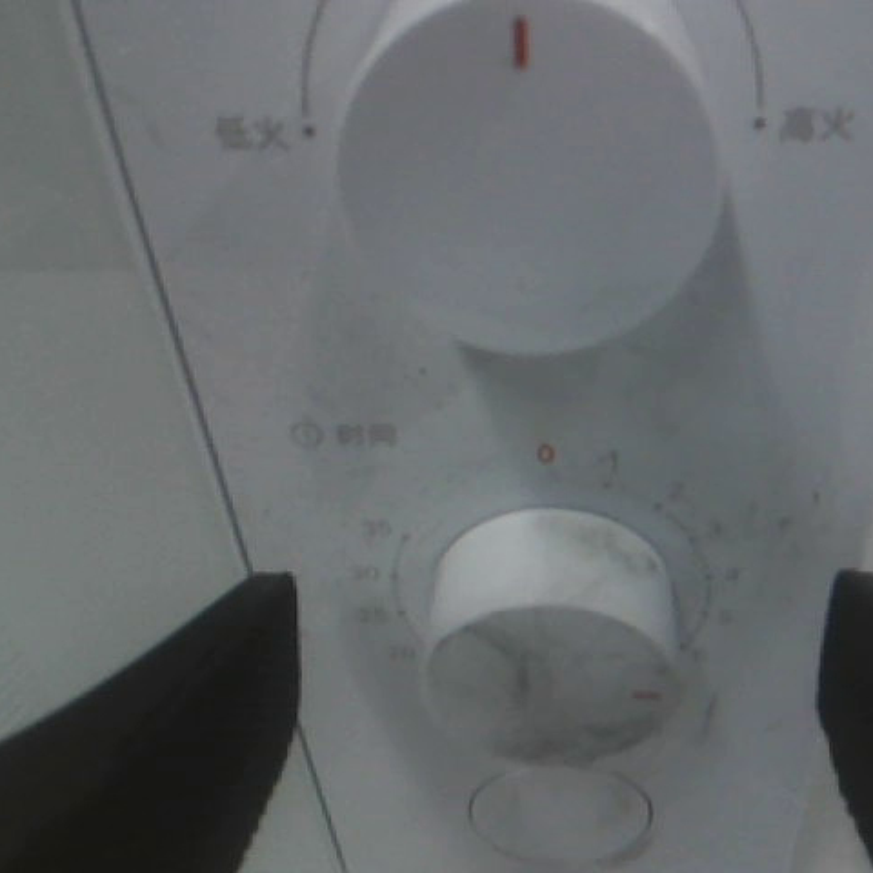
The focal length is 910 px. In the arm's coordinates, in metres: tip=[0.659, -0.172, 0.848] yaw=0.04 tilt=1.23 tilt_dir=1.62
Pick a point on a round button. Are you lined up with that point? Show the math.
Round button: pixel (553, 813)
Spot straight below the gripper: (564, 637)
Gap right in the image ≈ -0.002 m
Gap up in the image ≈ 0.012 m, ignoring height (the point only appears below the landing spot because of the viewpoint)
Image right, in the arm's axes = (cos(yaw), sin(yaw)) = (cos(0.04), sin(0.04)) = (0.999, 0.040)
Image up, in the arm's axes = (-sin(yaw), cos(yaw)) = (-0.040, 0.999)
Move = gap right × image right + gap up × image up = -0.002 × (0.999, 0.040) + 0.012 × (-0.040, 0.999) = (-0.002, 0.012) m
Target = tip + move = (0.659, -0.172) + (-0.002, 0.012) = (0.657, -0.160) m
Length of the move = √((-0.002)² + 0.012²) = 0.012 m
Lined up (within 0.02 m)? 0.012 < 0.02, so yes
